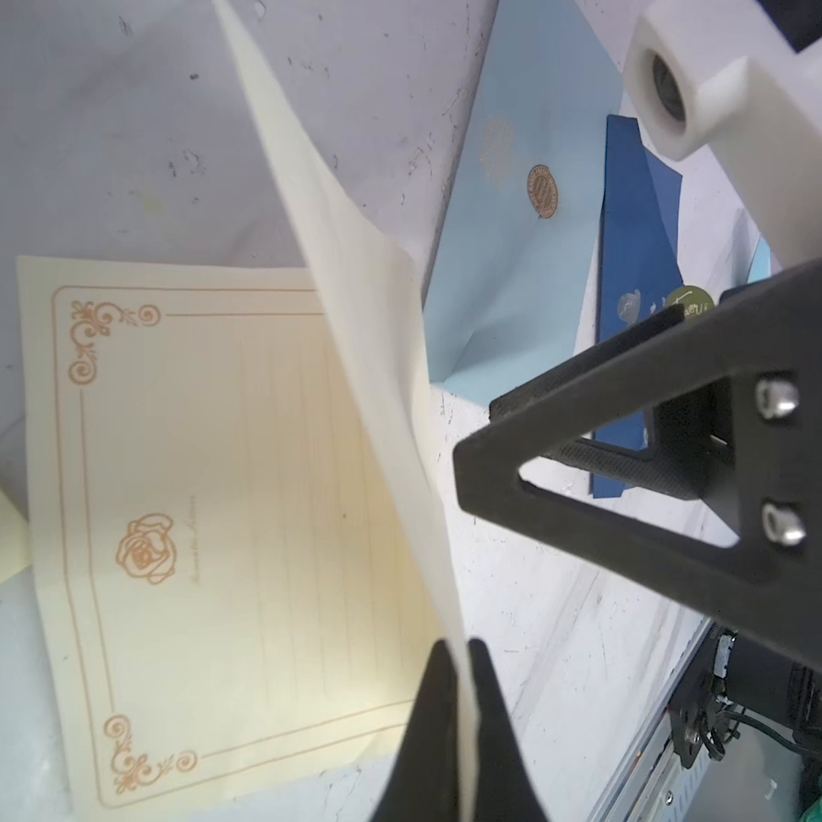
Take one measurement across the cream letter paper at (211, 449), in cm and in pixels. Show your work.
Actual size ≈ 16.6 cm
Edges: (181, 268), (269, 785)
Size in pixels = √((269 - 181)² + (785 - 268)²) = 524 px
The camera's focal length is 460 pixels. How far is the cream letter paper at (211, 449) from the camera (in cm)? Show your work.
Distance = focal length × actual size / size in pixels = 460 × 16.6 / 524 = 14.6 cm
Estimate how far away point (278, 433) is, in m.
0.16
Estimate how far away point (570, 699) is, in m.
0.29
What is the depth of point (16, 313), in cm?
11.5
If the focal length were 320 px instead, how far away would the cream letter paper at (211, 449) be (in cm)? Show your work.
Distance = focal length × actual size / size in pixels = 320 × 16.6 / 524 = 10.1 cm
